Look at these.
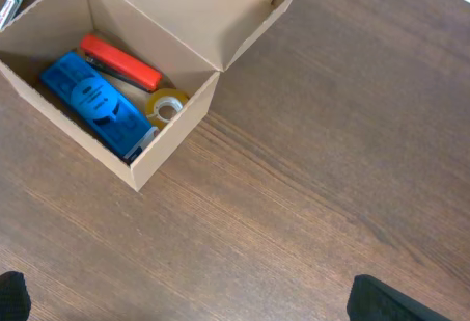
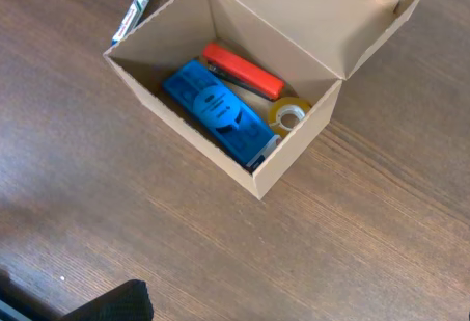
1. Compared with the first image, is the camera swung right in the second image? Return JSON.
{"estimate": "no"}
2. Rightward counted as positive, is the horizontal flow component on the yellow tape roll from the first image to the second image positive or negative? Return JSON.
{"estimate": "positive"}
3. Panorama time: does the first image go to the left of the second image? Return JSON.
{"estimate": "no"}
